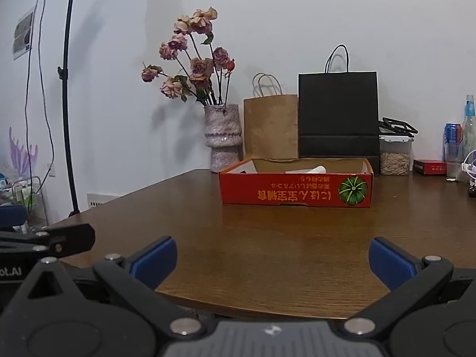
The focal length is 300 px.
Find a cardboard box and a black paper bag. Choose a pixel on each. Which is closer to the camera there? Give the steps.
Cardboard box: at (254, 181), depth ≈ 62.1 cm
Black paper bag: at (338, 116), depth ≈ 89.1 cm
Compare the depths: 62.1 < 89.1
Closer: cardboard box
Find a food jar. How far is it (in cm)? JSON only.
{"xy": [393, 146], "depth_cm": 87.1}
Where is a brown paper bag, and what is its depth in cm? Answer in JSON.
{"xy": [269, 116], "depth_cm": 100.3}
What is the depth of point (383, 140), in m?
0.862
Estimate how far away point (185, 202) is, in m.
0.678
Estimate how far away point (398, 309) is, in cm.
6.1
